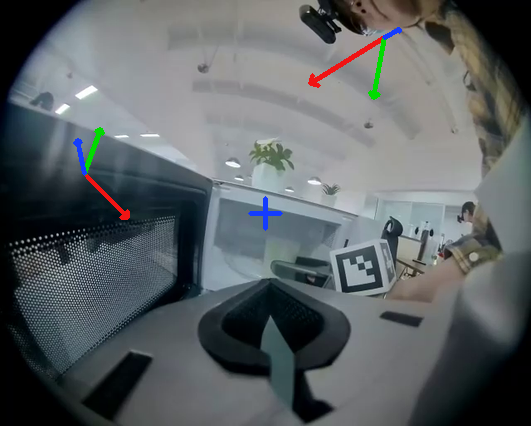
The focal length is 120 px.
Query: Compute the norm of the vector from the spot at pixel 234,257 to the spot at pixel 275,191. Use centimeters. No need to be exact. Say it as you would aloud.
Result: Twenty-four centimetres.
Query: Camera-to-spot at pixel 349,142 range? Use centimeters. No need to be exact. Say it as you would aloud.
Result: Three hundred sixteen centimetres.
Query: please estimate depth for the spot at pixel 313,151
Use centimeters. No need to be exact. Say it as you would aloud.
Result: Four hundred six centimetres.
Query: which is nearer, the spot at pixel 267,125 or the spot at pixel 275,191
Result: The spot at pixel 275,191.
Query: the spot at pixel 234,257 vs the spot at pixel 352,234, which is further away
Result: The spot at pixel 234,257.
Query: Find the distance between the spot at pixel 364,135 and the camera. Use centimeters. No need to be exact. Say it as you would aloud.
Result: Two hundred seventy centimetres.
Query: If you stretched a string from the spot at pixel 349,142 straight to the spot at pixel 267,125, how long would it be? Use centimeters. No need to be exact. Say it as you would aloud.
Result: Two hundred sixty-two centimetres.
